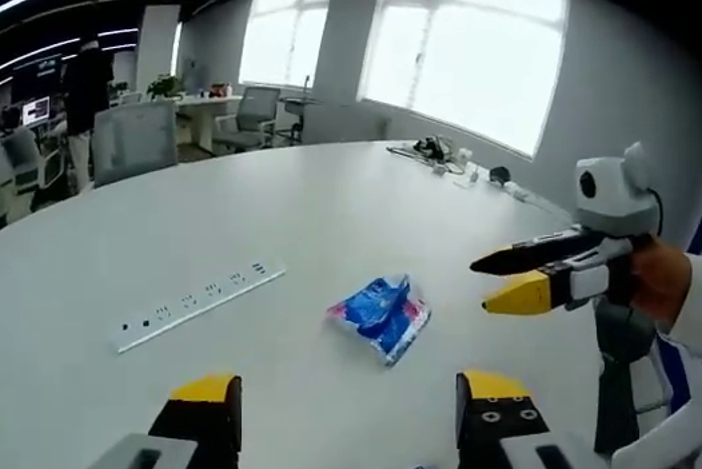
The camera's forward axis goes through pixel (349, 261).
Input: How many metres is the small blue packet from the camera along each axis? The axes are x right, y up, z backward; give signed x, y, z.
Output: (0.054, -0.080, -0.370)
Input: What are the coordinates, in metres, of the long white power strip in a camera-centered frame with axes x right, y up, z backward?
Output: (-0.251, -0.087, -0.301)
